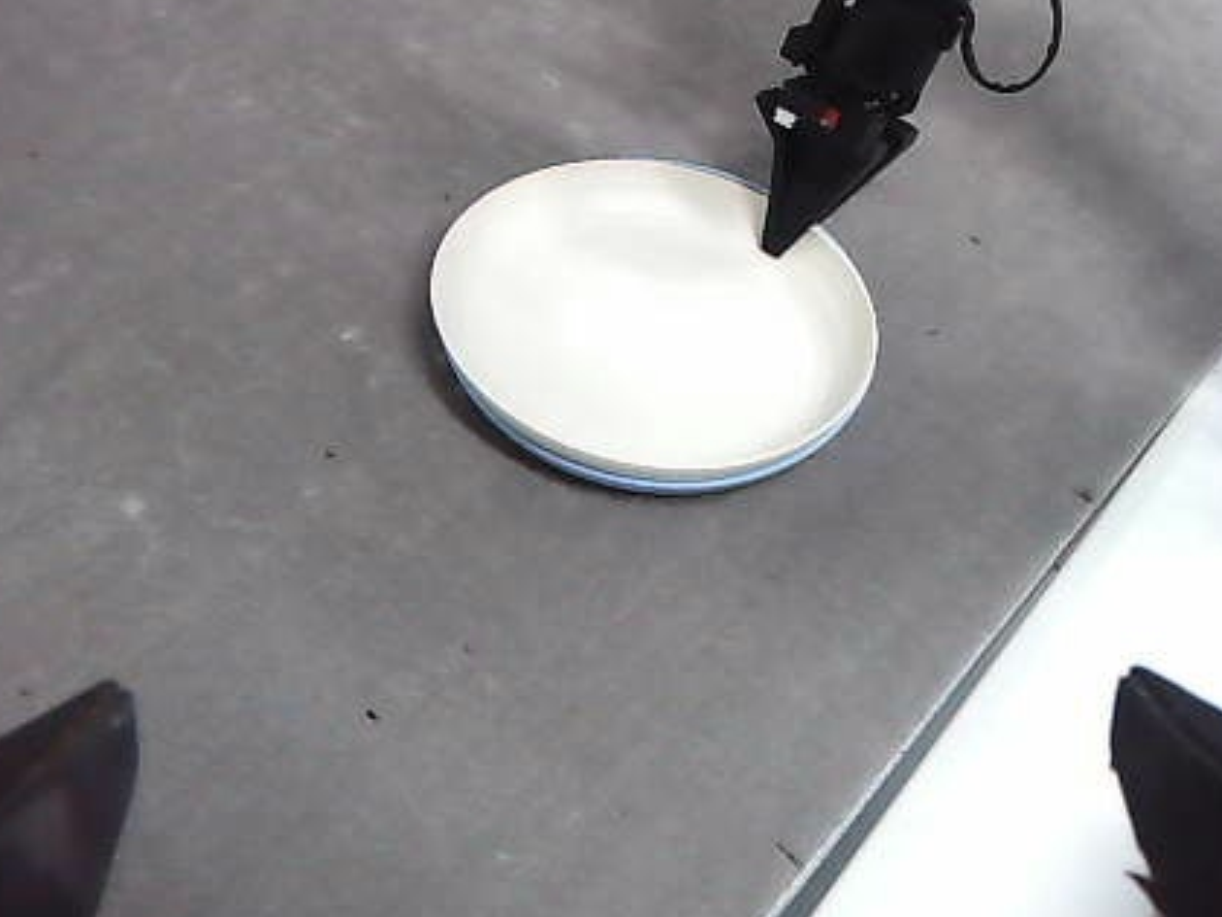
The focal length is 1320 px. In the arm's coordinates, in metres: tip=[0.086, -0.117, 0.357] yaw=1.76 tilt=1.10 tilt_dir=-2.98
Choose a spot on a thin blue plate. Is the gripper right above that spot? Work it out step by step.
Thin blue plate: at (638, 487)
Going straight down, the gripper lands: below the picture
Gap right in the picture ≈ 0.021 m
Gap up in the picture ≈ 0.286 m
Picture right, in the arm's axes = (cos(yaw), sin(yaw)) = (cos(1.76), sin(1.76)) = (-0.188, 0.982)
Picture up, in the arm's axes = (-sin(yaw), cos(yaw)) = (-0.982, -0.188)
Move = gap right × picture right + gap up × picture up = 0.021 × (-0.188, 0.982) + 0.286 × (-0.982, -0.188) = (-0.285, -0.033) m
New position = tip + move = (0.086, -0.117) + (-0.285, -0.033) = (-0.199, -0.150) m
Distance to move = √((-0.285)² + (-0.033)²) = 0.287 m
Lined up (within 0.02 m)? 0.287 ≥ 0.02, so no
